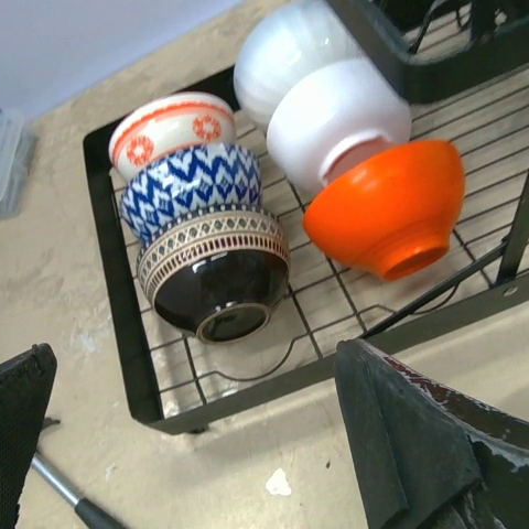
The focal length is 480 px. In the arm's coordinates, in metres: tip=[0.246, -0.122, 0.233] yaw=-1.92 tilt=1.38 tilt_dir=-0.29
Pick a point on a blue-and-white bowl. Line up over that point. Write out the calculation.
Blue-and-white bowl: pixel (205, 176)
Spot straight below the gripper: (312, 460)
Error right in the picture ≈ -0.040 m
Error up in the picture ≈ 0.168 m
Picture right, in the arm's axes = (cos(yaw), sin(yaw)) = (cos(-1.92), sin(-1.92)) = (-0.342, -0.940)
Picture up, in the arm's axes = (-sin(yaw), cos(yaw)) = (0.940, -0.342)
Move = error right × picture right + error up × picture up = -0.040 × (-0.342, -0.940) + 0.168 × (0.940, -0.342) = (0.172, -0.020) m
New position = tip + move = (0.246, -0.122) + (0.172, -0.020) = (0.418, -0.142) m
Length of the move = √(0.172² + (-0.020)²) = 0.173 m
Lined up to begin with (within 0.02 m)? 0.173 ≥ 0.02, so no
